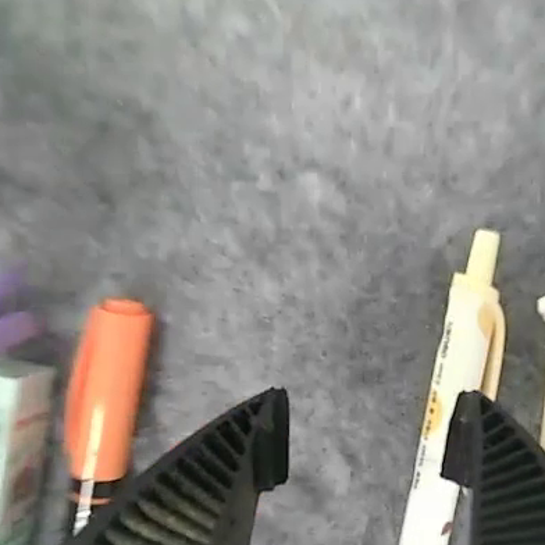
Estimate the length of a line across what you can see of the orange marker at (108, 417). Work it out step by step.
Actual size ≈ 1.7 cm
Opposite edges: (64, 409), (135, 422)
Size in the image = √((135 − 64)² + (422 − 409)²) = 72 px
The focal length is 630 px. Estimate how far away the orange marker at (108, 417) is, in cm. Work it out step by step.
Depth = focal length × actual size / size in the image = 630 × 1.7 / 72 = 14.9 cm
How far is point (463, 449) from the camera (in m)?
0.115
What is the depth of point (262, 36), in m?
0.145
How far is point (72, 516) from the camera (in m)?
0.143
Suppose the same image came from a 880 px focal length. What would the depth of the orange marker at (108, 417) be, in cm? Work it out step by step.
Depth = focal length × actual size / size in the image = 880 × 1.7 / 72 = 20.8 cm
